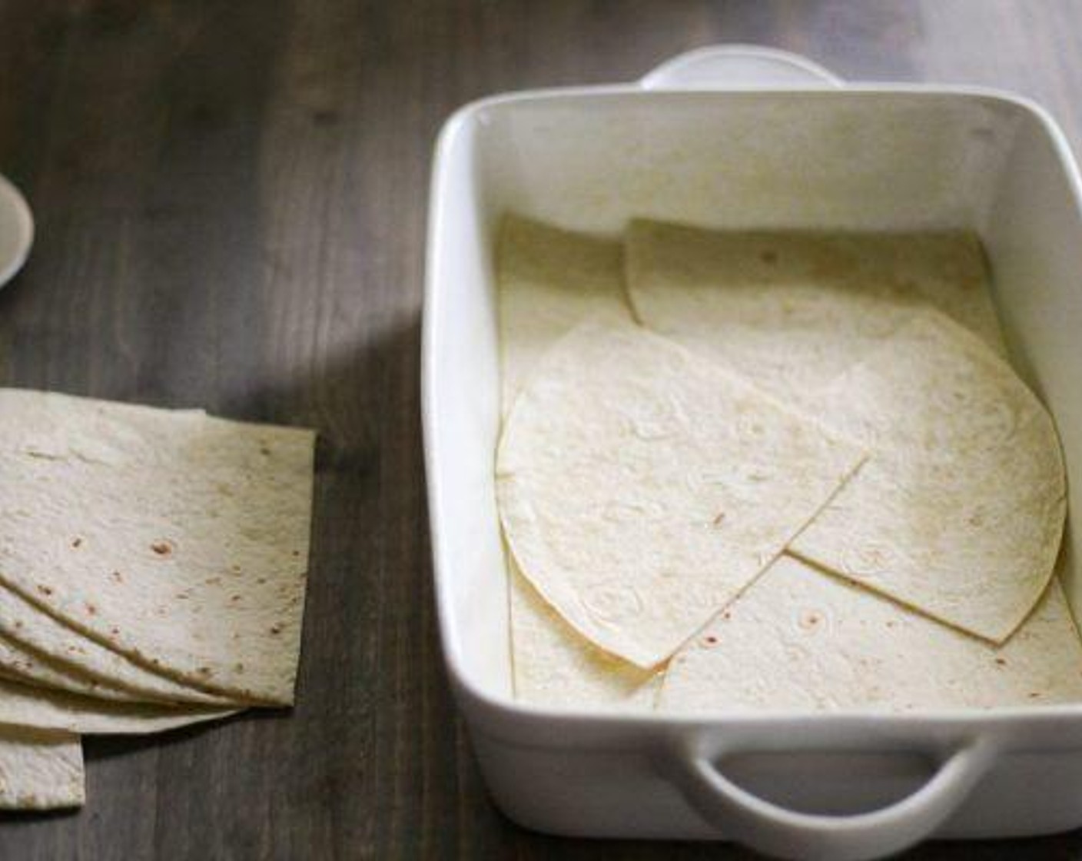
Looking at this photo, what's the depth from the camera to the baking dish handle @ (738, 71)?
962 millimeters

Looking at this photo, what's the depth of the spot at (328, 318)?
909 millimeters

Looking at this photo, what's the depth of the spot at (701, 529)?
802 millimeters

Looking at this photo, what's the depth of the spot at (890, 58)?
1003 millimeters

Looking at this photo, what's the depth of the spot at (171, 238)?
950 millimeters

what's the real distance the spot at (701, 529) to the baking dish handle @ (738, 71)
256 millimeters

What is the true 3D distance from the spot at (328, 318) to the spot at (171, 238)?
92 millimeters

